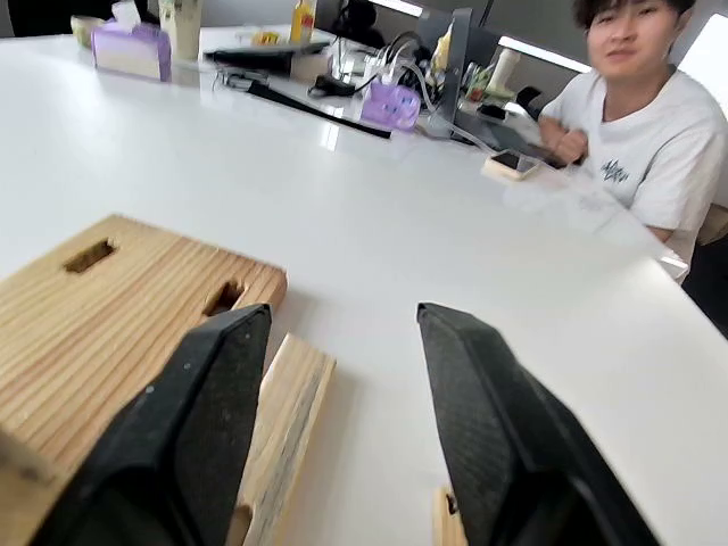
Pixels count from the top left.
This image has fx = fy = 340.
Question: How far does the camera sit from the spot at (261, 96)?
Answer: 60.4 cm, roughly.

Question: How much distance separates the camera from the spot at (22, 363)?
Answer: Close to 14.4 cm.

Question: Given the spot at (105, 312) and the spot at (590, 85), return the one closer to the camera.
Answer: The spot at (105, 312).

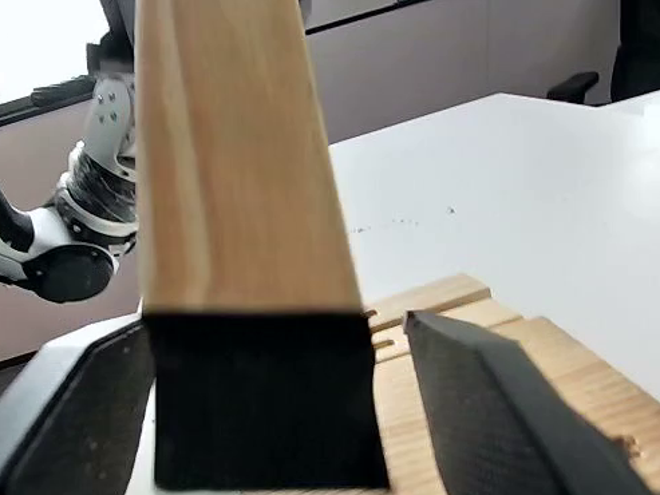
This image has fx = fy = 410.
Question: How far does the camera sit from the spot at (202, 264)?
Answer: 10.8 cm, roughly.

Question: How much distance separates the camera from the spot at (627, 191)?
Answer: Close to 45.9 cm.

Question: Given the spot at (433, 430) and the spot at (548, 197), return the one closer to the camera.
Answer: The spot at (433, 430).

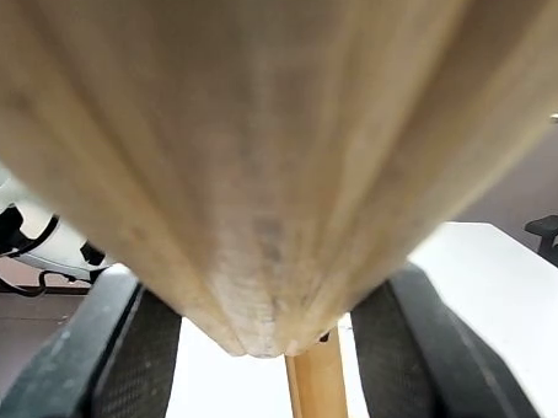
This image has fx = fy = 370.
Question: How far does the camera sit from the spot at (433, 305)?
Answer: 6.7 cm, roughly.

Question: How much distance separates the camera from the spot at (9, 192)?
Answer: Close to 23.7 cm.

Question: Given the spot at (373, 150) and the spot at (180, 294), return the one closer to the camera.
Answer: The spot at (373, 150).

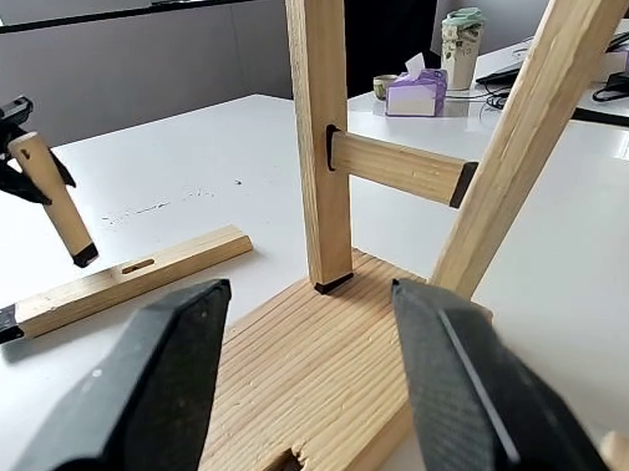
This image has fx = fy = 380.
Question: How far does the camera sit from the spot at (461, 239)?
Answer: 19.7 cm, roughly.

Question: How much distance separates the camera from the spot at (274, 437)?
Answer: Close to 18.9 cm.

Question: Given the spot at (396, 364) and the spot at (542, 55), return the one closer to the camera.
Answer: The spot at (542, 55).

